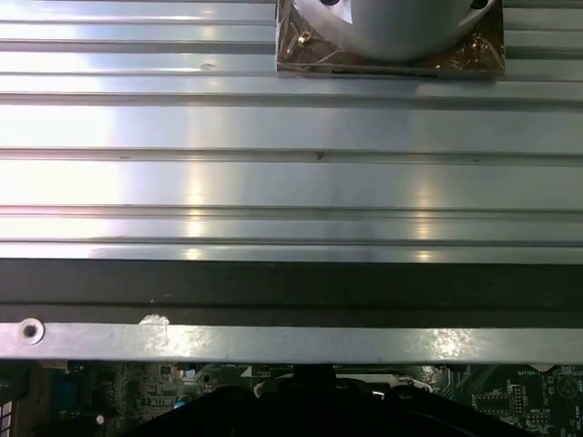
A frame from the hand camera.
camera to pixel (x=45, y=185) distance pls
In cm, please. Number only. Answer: 24.2
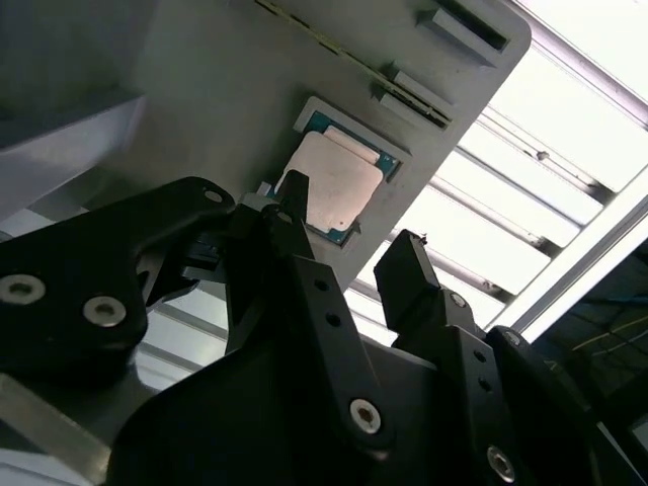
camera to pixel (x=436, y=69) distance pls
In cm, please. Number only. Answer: 18.3
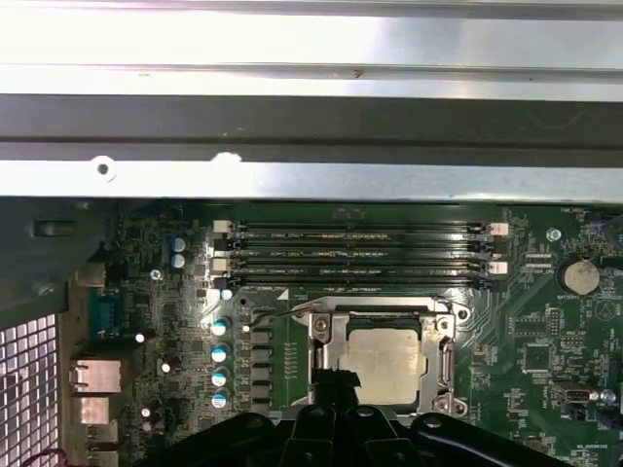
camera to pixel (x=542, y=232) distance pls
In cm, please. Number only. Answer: 22.4
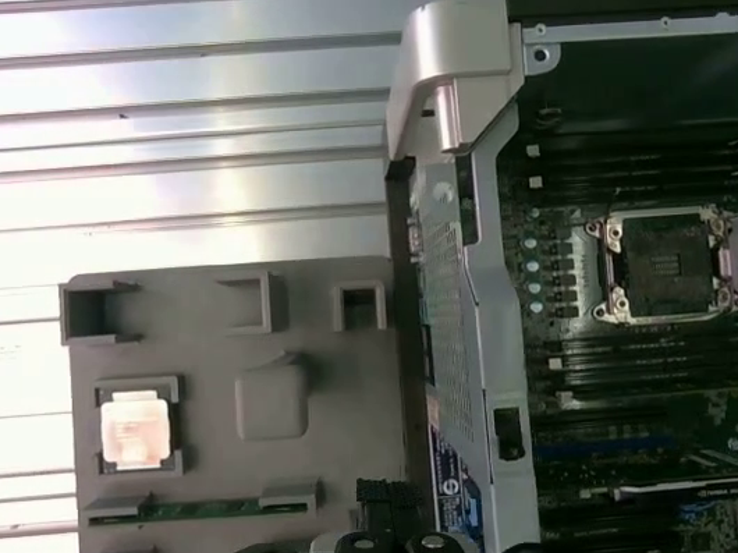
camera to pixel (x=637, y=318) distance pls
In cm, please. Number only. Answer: 36.4
